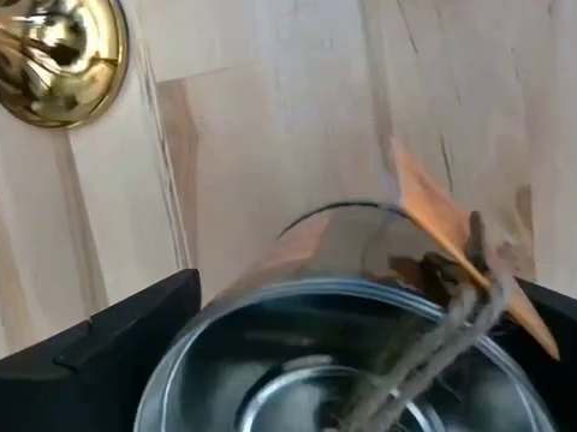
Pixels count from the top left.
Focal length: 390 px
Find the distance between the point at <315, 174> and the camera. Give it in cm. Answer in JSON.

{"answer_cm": 14.8}

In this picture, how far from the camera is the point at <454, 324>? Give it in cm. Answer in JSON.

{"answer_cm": 6.1}

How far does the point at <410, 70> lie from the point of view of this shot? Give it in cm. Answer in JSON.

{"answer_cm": 13.4}

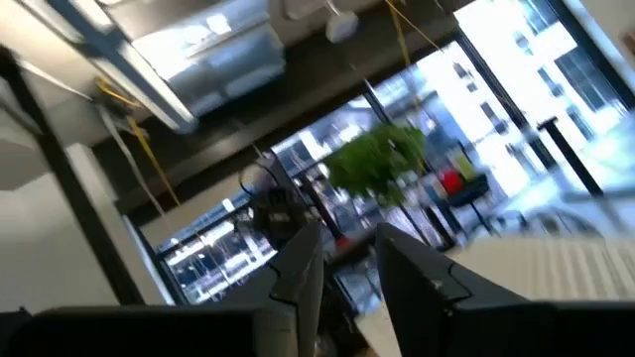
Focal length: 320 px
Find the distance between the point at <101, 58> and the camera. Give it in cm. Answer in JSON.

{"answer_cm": 156.6}

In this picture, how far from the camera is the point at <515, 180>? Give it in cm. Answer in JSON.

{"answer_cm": 407.7}

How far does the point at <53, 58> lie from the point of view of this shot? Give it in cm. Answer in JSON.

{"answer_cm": 245.4}

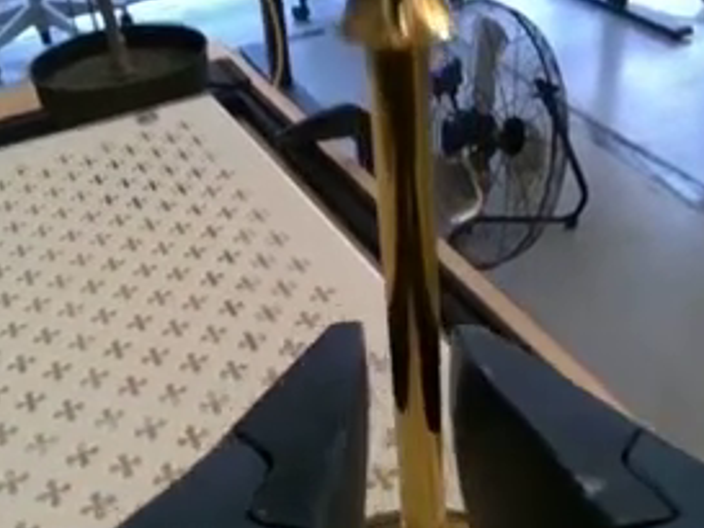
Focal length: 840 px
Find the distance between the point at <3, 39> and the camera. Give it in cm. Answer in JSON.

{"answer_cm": 311.1}

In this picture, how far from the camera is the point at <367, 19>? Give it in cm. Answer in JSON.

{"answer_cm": 7.6}

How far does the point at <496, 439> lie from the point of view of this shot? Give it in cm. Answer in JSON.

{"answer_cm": 8.4}

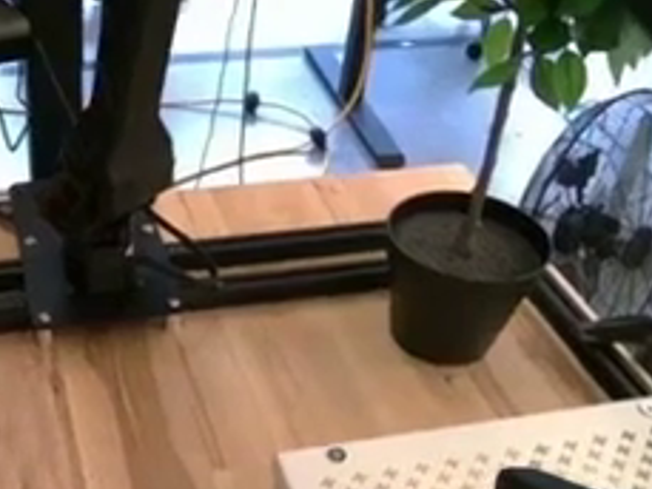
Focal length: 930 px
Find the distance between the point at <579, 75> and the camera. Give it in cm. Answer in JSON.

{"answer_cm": 57.9}

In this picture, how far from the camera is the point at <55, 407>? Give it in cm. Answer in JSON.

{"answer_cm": 66.5}

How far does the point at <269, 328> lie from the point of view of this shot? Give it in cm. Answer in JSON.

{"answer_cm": 77.7}

